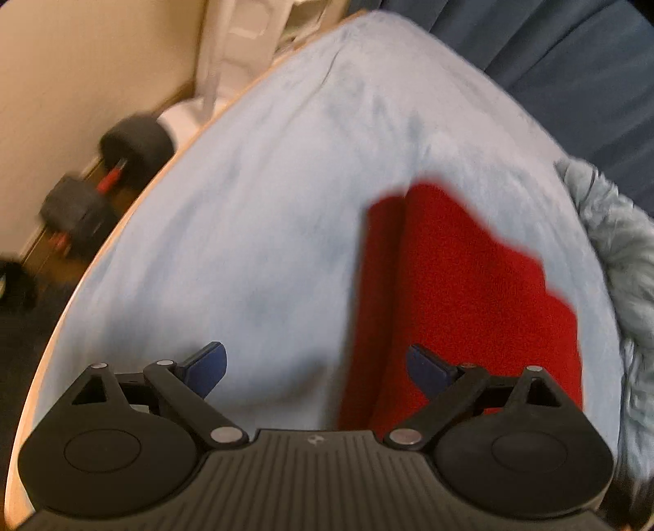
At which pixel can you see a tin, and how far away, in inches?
I don't see a tin.
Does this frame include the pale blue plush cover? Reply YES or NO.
YES.
